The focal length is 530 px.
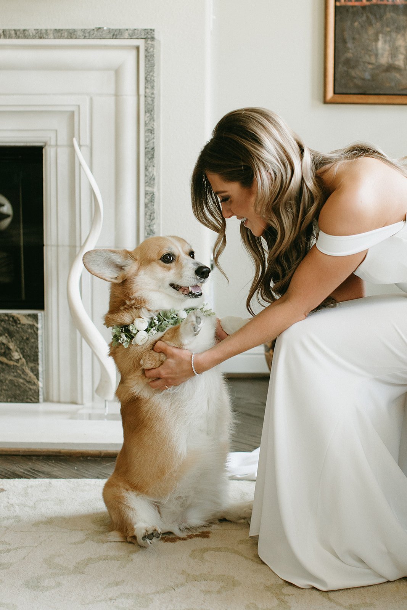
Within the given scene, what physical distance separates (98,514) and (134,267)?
28.3 inches

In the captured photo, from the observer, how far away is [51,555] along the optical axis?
4.19 feet

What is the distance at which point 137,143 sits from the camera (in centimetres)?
246

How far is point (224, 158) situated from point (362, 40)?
2.33 metres

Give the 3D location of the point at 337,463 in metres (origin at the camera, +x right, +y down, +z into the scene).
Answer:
(0.28, 0.34, 1.12)

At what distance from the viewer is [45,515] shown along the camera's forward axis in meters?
1.52

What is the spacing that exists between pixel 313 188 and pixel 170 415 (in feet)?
2.16

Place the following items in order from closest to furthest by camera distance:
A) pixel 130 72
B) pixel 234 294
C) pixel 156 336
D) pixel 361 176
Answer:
pixel 361 176 < pixel 156 336 < pixel 130 72 < pixel 234 294

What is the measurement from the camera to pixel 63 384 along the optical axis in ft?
8.55

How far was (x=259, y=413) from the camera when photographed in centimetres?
258

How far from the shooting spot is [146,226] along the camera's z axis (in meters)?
2.47

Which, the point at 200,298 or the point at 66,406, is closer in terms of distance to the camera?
the point at 200,298

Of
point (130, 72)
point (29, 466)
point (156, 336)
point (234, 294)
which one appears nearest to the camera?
point (156, 336)

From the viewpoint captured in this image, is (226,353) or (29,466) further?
(29,466)

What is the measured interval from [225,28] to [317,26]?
0.54m

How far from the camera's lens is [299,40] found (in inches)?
123

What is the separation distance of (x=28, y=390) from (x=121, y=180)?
112cm

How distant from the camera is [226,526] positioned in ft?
4.72

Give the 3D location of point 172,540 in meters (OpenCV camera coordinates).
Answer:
(-0.08, 0.60, 1.35)

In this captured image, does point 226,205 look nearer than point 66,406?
Yes

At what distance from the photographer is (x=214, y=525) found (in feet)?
4.70

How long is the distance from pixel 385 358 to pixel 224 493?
0.58 metres

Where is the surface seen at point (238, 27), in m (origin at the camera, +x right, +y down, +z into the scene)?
(0.21, -1.64, 3.14)
